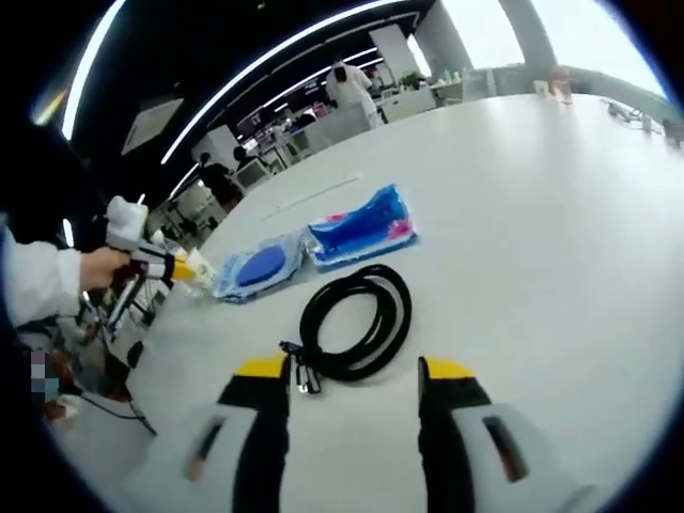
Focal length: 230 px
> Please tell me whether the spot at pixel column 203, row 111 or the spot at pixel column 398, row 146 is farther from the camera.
the spot at pixel column 203, row 111
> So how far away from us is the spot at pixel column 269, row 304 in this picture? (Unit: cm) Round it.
28 cm
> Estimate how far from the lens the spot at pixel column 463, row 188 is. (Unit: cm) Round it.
27 cm
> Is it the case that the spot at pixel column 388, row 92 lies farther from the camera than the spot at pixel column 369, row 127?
yep
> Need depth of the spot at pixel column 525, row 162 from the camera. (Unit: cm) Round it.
24 cm
